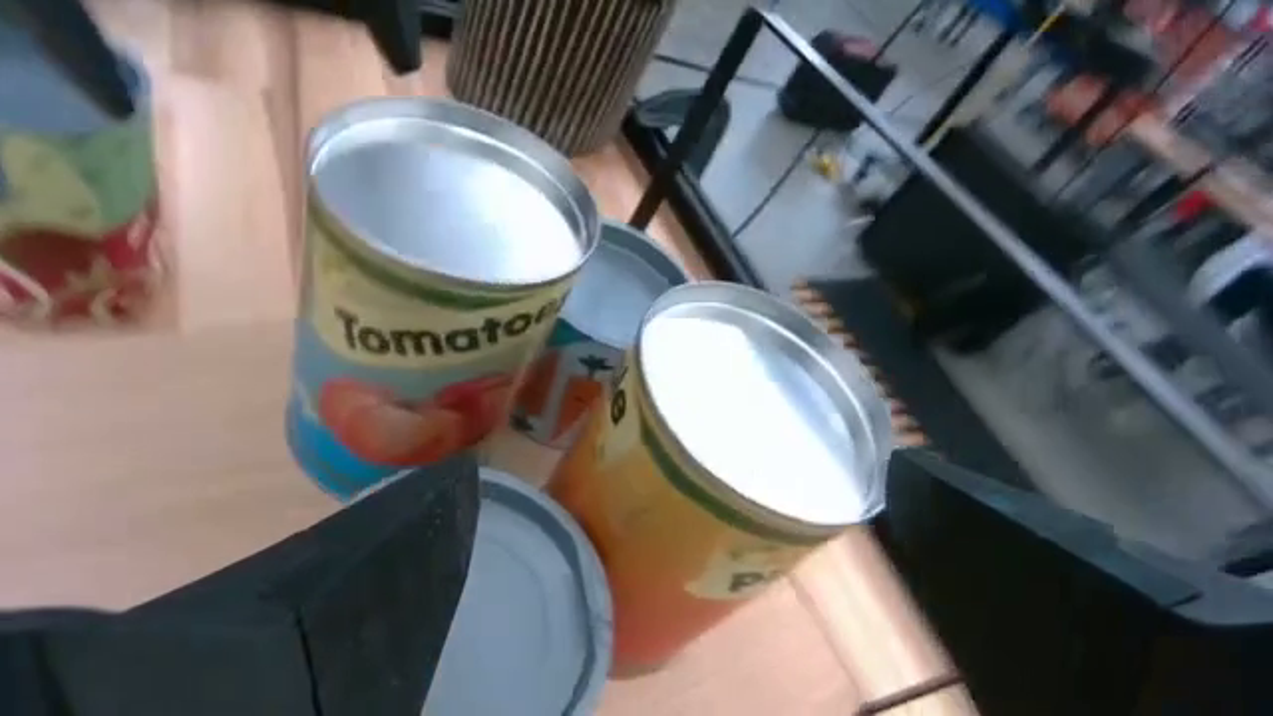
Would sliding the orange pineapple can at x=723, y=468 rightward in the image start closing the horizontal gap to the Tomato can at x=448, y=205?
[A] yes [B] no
B
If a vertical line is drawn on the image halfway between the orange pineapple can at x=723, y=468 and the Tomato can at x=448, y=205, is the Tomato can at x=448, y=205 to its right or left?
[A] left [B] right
A
